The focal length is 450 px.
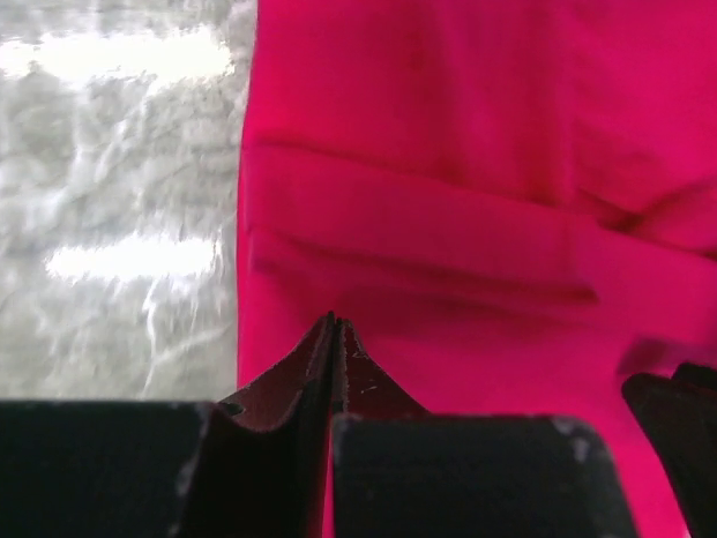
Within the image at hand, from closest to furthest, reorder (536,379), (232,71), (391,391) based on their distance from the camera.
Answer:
(391,391), (232,71), (536,379)

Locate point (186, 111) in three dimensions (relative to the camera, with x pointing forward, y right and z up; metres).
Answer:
(0.135, -0.052, 0.048)

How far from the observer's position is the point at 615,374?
0.584ft

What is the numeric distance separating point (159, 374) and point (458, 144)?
0.136 meters

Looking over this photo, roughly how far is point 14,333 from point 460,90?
0.170 meters

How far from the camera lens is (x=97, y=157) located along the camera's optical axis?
0.136m

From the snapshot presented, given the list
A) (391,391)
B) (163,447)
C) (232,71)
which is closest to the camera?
(163,447)

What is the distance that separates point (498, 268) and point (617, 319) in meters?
0.052

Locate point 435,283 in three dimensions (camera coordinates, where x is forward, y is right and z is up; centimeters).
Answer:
(15.3, 2.6, -0.5)

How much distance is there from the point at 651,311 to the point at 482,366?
6.2 centimetres

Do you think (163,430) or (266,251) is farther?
(266,251)

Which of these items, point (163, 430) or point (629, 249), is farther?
point (629, 249)

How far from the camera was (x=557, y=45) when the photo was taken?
136mm

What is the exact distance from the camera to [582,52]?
137 mm

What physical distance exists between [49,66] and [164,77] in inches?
1.22

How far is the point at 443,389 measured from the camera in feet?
0.571

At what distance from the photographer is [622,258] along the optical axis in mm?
153

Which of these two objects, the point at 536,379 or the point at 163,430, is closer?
the point at 163,430

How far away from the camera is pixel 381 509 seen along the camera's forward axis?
0.029 metres

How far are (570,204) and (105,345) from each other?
170 millimetres

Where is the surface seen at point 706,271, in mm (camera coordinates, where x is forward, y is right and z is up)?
(156, 120, -1)

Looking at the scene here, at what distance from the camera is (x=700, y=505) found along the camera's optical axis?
143 mm

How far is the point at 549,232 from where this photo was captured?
14.8cm
